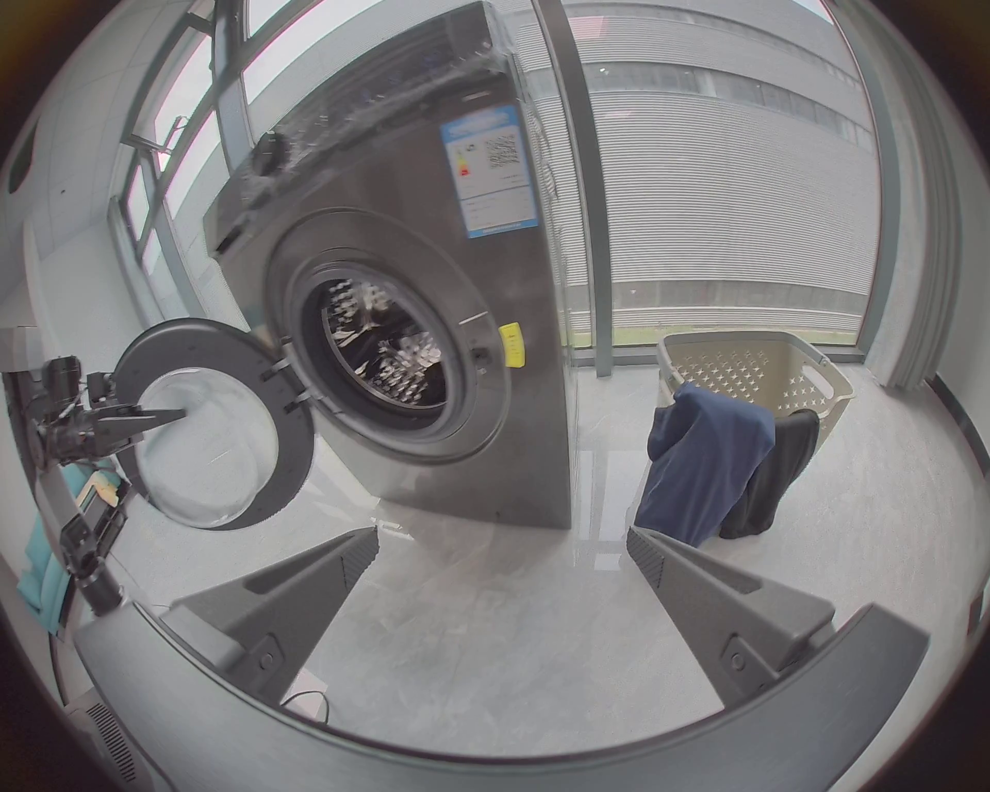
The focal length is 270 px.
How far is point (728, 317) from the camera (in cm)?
86.1
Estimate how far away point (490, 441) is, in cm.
41.6
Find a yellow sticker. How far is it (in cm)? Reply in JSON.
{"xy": [513, 345], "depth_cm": 29.6}
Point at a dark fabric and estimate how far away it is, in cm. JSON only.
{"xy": [706, 444], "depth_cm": 31.2}
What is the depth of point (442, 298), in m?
0.29
